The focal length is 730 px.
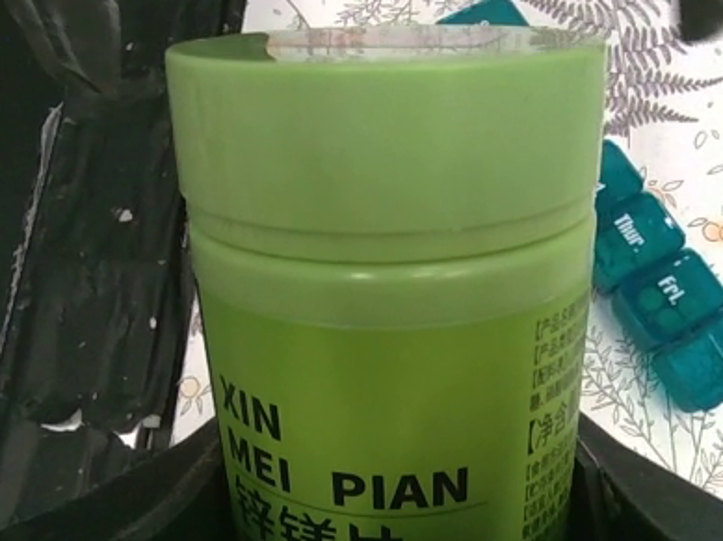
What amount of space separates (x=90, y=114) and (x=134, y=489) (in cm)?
29.2

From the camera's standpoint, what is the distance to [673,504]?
0.083m

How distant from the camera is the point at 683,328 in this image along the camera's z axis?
0.278m

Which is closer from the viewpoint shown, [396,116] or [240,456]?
[396,116]

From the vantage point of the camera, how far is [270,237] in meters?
0.072

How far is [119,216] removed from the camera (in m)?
0.332

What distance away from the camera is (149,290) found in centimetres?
31.9

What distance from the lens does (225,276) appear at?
3.07 inches

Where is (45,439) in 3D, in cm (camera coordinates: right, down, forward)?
(-12.6, 6.8, 29.7)

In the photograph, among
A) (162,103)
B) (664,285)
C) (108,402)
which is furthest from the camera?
(162,103)

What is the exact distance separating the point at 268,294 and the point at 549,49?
0.121 feet

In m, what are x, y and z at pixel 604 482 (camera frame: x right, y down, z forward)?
(0.032, 0.027, 0.091)

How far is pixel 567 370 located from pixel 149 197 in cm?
28.0

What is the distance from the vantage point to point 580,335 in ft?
0.285

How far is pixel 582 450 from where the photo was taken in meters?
0.104

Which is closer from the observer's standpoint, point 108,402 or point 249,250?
point 249,250

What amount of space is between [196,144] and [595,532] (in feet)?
0.226

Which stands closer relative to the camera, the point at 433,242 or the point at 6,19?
the point at 433,242

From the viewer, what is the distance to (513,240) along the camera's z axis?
0.237ft

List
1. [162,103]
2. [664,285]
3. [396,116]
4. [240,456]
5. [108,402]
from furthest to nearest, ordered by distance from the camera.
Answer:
[162,103]
[108,402]
[664,285]
[240,456]
[396,116]

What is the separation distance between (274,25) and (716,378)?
0.255 meters

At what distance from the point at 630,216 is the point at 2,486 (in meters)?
0.272

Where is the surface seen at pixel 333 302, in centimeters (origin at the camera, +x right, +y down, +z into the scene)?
(-0.3, 0.3, 7.2)
